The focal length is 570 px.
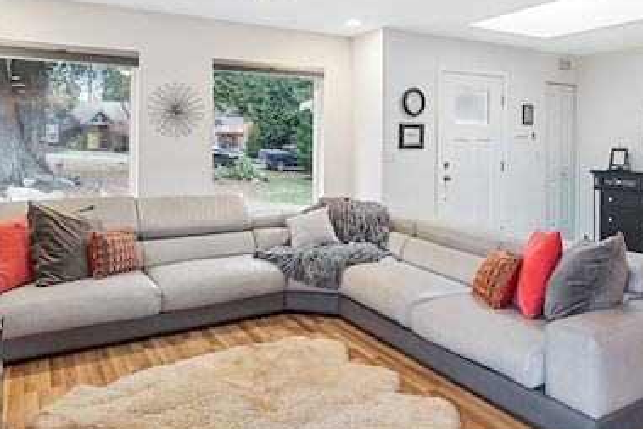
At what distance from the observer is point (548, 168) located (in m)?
6.72

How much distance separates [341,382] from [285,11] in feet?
10.3

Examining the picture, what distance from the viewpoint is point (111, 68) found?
4847 millimetres

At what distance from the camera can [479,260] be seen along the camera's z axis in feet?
12.4

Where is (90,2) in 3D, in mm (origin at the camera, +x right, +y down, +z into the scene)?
(-1806, -1669, 4588)

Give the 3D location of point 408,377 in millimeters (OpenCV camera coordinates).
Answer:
(481, 898, 3117)

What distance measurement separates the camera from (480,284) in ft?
10.4

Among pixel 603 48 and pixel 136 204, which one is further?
pixel 603 48

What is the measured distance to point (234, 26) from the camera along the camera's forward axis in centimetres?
522

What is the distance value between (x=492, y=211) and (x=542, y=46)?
1895mm

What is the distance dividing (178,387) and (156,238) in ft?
5.87

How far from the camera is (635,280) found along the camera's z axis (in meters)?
2.77

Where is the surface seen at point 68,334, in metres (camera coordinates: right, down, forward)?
(-1.50, 0.72, 3.49)

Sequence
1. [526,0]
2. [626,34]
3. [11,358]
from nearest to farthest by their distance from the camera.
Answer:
[11,358] → [526,0] → [626,34]

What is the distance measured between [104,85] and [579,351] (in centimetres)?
416

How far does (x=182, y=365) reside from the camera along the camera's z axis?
3.23 metres

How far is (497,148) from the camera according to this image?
628 cm

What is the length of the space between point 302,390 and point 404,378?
583mm

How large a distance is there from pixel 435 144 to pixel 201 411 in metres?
3.95

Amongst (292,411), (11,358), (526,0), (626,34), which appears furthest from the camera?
(626,34)

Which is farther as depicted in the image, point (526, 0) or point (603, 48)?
point (603, 48)

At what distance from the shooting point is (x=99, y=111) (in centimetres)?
484

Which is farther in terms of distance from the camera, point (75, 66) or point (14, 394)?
point (75, 66)
